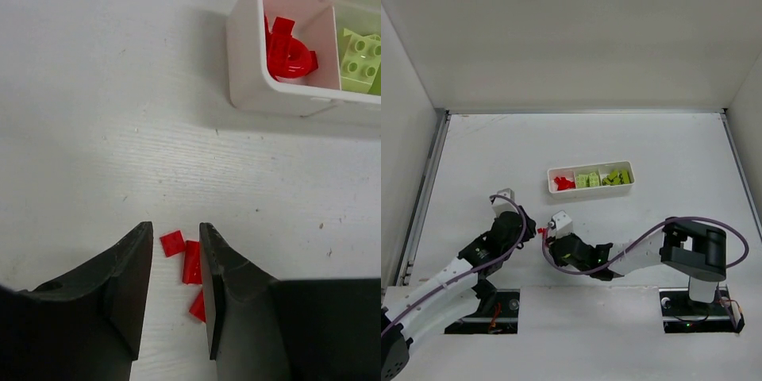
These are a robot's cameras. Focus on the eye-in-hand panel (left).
Tell me how far into the scene the tray at (254, 88) sits, measured from the camera.
A. 11cm B. 21cm
Answer: B
how far away is pixel (209, 246) from the camera in this shot
A. 52cm B. 5cm C. 11cm D. 24cm
Answer: C
Estimate the distance from the camera to pixel (351, 21).
A. 13cm B. 6cm C. 28cm
Answer: C
